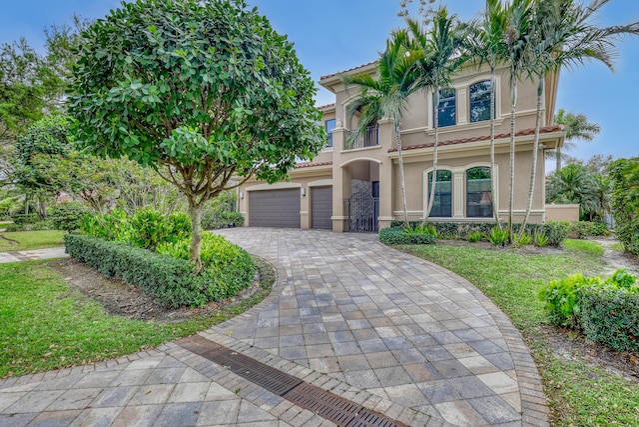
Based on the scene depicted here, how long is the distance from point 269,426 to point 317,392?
553 millimetres

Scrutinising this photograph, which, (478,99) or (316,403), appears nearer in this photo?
(316,403)

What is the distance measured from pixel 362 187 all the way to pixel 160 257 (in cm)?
1209

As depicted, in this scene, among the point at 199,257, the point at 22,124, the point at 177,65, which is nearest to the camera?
the point at 177,65

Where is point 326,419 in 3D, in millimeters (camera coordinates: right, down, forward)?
(59, 1628, 2330)

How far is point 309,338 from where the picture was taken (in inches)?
145

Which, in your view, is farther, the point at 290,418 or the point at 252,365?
the point at 252,365

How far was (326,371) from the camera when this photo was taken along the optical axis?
9.73 ft

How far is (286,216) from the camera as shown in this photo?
701 inches

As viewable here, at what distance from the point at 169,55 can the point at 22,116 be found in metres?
17.4

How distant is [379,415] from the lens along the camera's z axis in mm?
2359

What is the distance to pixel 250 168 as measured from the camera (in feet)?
17.0

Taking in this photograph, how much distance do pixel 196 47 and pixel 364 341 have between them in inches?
163

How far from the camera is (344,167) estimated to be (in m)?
14.5

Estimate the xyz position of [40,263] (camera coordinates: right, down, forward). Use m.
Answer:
(-7.81, 1.40, 8.23)

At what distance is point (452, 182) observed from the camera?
1191 centimetres

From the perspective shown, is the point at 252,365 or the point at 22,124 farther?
the point at 22,124

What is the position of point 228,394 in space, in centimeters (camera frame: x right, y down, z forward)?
(-81, 160, 261)

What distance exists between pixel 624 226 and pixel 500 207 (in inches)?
131

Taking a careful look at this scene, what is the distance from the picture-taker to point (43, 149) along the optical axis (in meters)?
9.02

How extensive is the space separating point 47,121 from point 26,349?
9.43 metres

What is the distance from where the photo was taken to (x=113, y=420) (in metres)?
2.29

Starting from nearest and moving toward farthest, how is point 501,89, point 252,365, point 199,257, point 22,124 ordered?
point 252,365 → point 199,257 → point 501,89 → point 22,124
